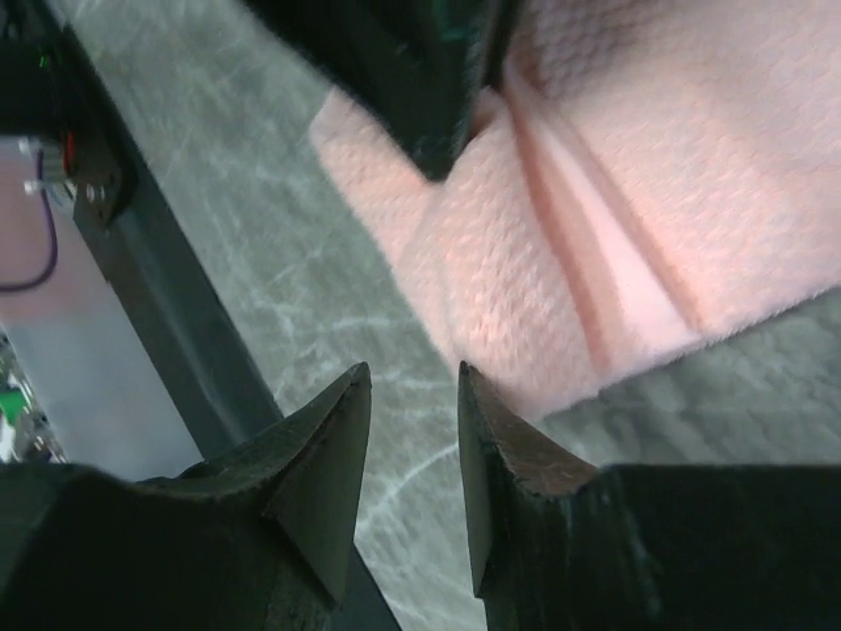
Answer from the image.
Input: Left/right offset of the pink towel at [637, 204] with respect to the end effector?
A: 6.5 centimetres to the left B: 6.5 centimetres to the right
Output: B: 6.5 centimetres to the right
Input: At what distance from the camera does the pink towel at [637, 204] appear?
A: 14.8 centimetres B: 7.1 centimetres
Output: A: 14.8 centimetres
